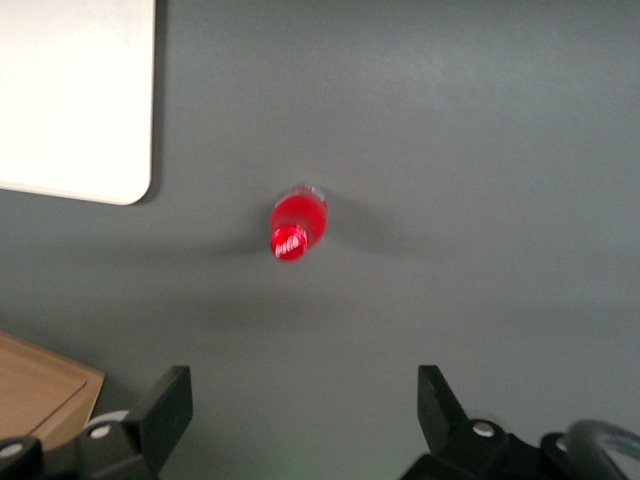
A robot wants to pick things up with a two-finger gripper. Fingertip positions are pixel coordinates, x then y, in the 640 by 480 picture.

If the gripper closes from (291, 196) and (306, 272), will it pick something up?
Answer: Yes

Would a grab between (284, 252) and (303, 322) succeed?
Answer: No

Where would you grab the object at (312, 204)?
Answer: [[262, 214], [322, 242]]

